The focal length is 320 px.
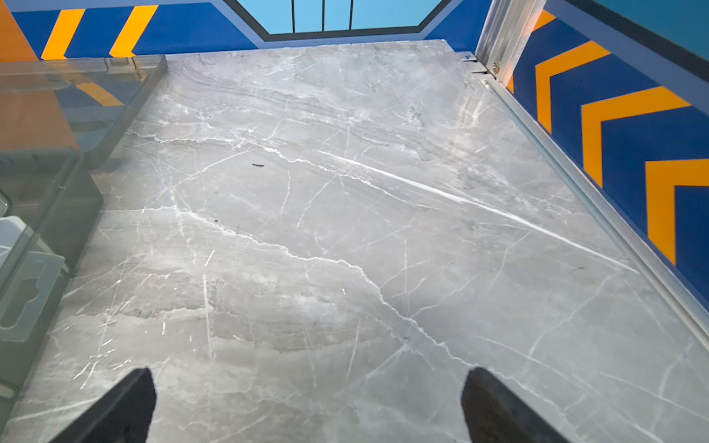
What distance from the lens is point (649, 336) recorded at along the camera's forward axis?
0.211m

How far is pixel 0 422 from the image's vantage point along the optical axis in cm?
13.2

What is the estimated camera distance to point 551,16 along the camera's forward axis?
1.256 feet

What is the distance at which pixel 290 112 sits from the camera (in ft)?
1.017

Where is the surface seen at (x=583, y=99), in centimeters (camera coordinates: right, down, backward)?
(23.1, -11.9, -35.9)

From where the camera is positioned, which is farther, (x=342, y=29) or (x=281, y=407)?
(x=342, y=29)

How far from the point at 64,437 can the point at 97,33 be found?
44.6cm

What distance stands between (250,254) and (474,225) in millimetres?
160

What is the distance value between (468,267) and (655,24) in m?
0.256

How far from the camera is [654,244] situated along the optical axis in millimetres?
316

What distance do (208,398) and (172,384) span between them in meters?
0.021

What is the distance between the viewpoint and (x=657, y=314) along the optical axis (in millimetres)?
221

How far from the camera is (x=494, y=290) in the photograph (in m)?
0.216

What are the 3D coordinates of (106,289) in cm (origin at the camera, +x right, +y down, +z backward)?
(-15.6, 4.0, -18.2)

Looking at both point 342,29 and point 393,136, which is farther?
point 342,29

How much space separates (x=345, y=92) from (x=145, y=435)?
318 millimetres

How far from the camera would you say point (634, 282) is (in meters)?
0.232

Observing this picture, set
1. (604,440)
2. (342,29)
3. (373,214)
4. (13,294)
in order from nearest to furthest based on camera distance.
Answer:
(13,294), (604,440), (373,214), (342,29)

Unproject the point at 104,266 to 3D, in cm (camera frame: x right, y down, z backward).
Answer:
(-16.5, 2.8, -19.0)

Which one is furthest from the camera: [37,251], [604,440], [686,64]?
[686,64]

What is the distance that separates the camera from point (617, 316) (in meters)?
0.217

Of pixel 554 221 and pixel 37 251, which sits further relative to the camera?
pixel 554 221

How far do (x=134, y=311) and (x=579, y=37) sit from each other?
46.3cm
